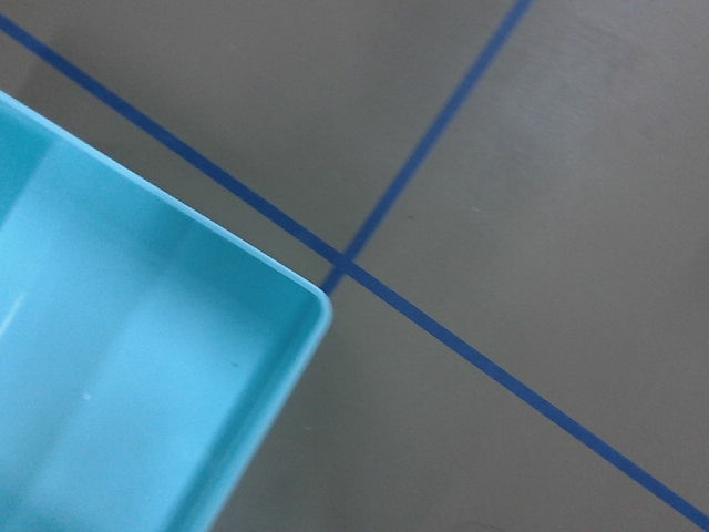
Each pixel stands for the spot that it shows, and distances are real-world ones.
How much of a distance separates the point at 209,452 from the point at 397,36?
0.338 meters

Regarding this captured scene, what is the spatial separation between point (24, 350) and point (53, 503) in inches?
4.48

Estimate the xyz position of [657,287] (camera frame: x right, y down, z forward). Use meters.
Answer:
(0.228, 0.018, 0.384)

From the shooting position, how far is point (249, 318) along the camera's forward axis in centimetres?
37.5

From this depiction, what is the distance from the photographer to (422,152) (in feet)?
1.247

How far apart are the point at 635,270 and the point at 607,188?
6.5 centimetres

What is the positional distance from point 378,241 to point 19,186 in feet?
0.853

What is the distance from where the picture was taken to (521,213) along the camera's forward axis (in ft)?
1.252

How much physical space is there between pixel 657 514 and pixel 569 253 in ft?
0.692

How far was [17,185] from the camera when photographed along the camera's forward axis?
1.191 ft

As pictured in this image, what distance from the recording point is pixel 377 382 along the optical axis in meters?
0.382

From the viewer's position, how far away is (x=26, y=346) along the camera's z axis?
37.1cm

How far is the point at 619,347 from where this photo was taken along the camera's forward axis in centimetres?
38.4

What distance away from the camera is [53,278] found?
1.217ft

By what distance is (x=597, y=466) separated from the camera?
0.386m

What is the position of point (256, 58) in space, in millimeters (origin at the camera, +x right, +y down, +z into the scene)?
(-73, -153, 379)

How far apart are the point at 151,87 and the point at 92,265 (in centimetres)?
13.8

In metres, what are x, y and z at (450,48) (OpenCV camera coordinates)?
(0.071, -0.161, 0.380)
